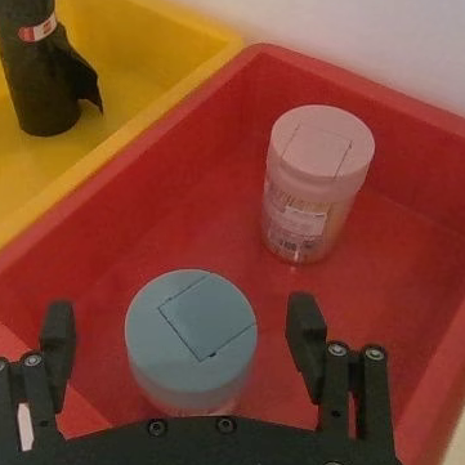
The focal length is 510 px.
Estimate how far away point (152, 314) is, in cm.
18.9
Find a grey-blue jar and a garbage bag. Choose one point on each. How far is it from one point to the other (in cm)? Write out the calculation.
Grey-blue jar: pixel (191, 358), depth ≈ 17.9 cm
Garbage bag: pixel (32, 36), depth ≈ 30.5 cm
Difference across the image ≈ 17.8 cm
Depth difference = 30.5 - 17.9 = 12.6 cm
Distance = √(difference across the image² + depth difference²) = √(17.8² + 12.6²) = 21.8 cm
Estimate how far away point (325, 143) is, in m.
0.244
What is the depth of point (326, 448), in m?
0.105
